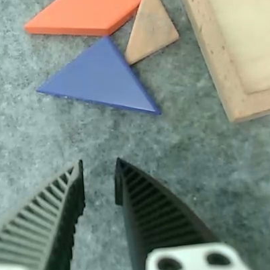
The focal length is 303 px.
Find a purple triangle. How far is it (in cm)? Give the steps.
Pixel: (102, 78)
Endpoints: (98, 103), (110, 38)
Size in the image = √((110 − 98)² + (103 − 38)²) = 66 px
Actual size ≈ 3.3 cm
Distance = focal length × actual size ÷ size in the image = 303 × 3.3 ÷ 66 = 15.2 cm
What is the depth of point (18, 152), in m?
0.16
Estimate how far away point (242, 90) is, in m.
0.14
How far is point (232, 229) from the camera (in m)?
0.14
